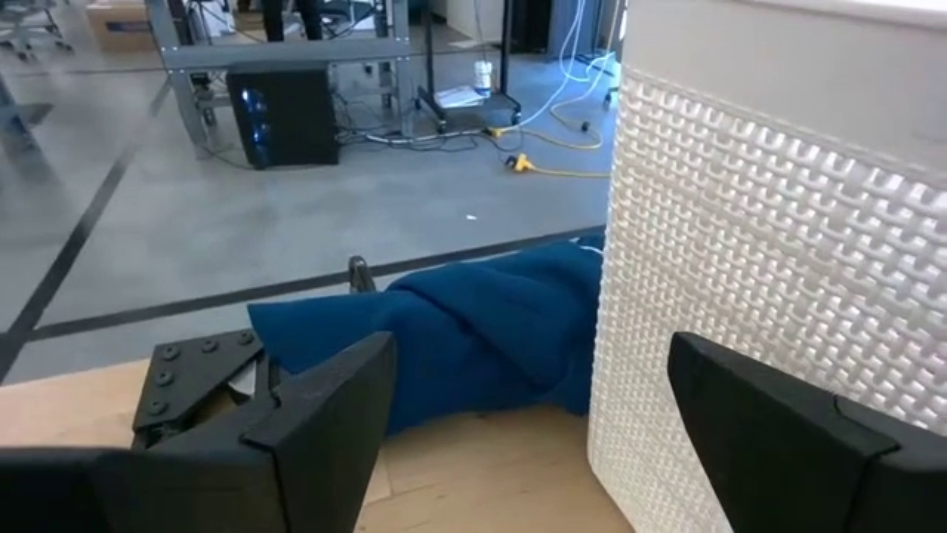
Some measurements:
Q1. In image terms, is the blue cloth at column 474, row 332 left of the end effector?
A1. Yes

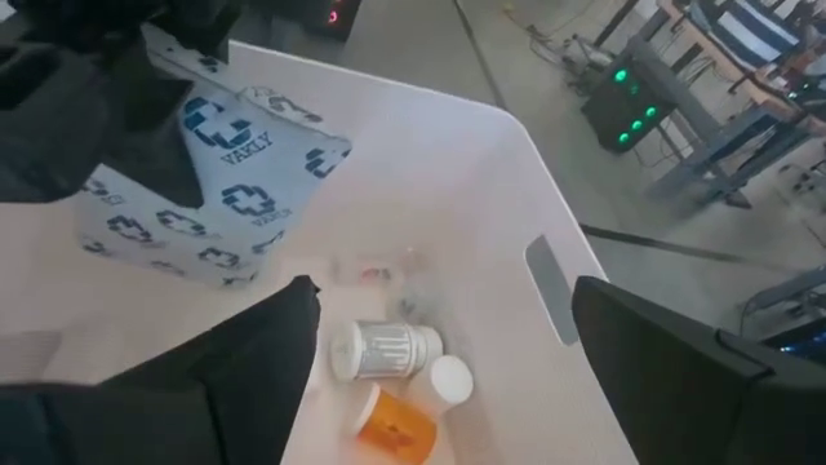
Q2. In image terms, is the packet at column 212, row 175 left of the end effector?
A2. Yes

